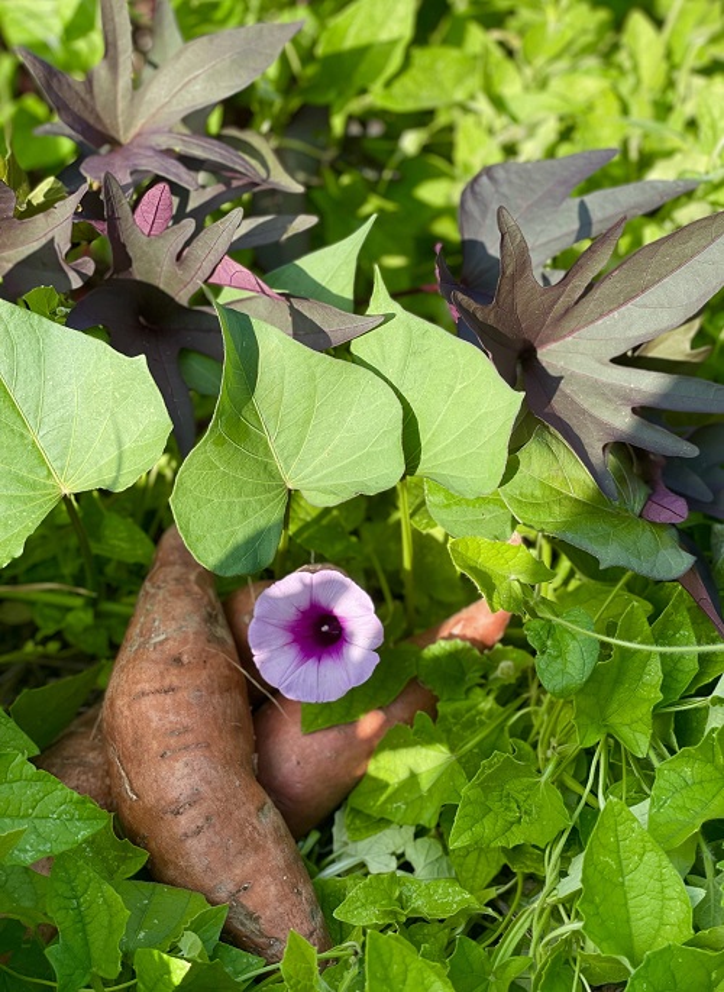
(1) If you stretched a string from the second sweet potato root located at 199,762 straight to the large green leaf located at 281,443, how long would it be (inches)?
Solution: 5.0 inches
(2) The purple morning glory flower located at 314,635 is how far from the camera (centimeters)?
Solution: 61.1 centimeters
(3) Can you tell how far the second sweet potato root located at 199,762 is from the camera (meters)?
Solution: 0.603 meters
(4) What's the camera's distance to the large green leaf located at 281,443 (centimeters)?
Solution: 59.6 centimeters
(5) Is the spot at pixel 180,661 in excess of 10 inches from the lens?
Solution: yes
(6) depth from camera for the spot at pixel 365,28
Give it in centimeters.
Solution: 85.6 centimeters
